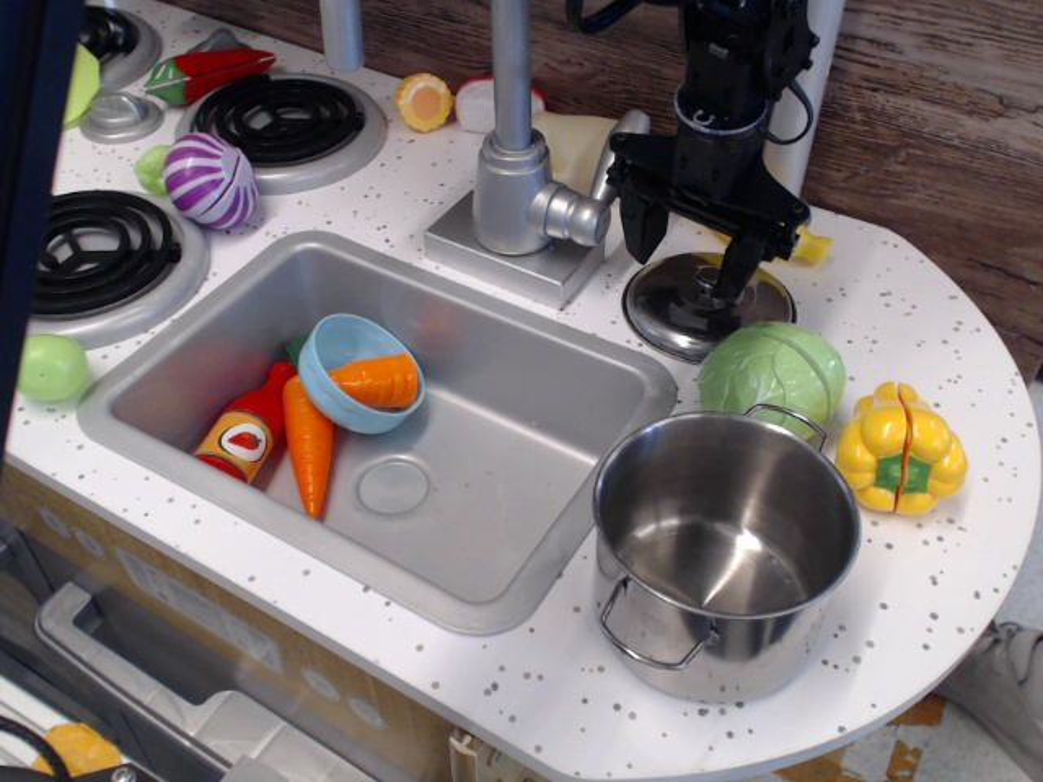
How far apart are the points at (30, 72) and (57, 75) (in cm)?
0.4
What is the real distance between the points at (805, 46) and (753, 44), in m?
0.028
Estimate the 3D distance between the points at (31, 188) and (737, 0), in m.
0.272
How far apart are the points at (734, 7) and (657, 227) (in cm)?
18.1
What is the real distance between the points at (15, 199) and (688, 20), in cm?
32.1
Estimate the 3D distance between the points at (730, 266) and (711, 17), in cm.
12.2
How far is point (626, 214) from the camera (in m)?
0.500
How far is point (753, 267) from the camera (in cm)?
47.8
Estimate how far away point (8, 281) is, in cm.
15.1
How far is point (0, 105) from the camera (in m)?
0.139
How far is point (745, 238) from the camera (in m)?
0.467
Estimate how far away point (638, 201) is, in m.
0.488
